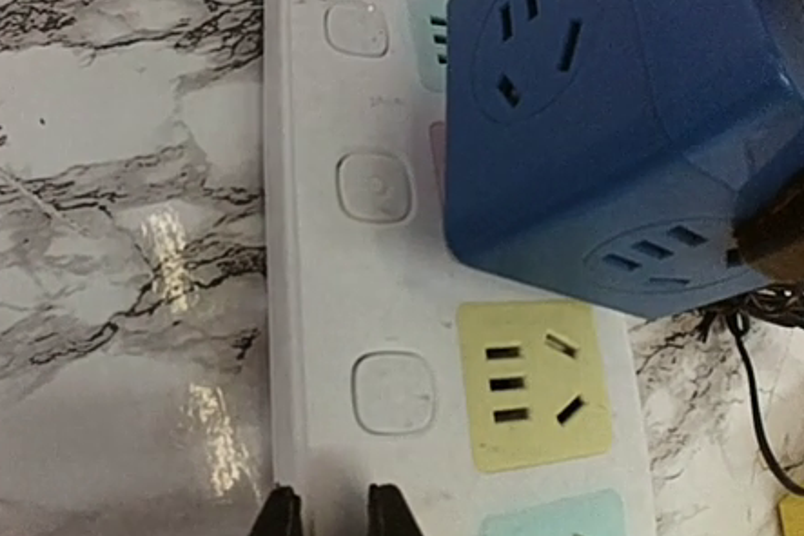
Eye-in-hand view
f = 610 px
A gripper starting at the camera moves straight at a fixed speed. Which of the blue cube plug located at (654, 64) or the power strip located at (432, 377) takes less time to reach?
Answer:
The blue cube plug
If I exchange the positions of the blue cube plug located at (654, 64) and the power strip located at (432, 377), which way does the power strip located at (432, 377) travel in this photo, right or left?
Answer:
Right
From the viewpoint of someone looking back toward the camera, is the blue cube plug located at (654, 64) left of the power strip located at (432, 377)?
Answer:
Yes
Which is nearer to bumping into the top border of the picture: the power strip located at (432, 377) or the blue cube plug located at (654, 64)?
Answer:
The blue cube plug
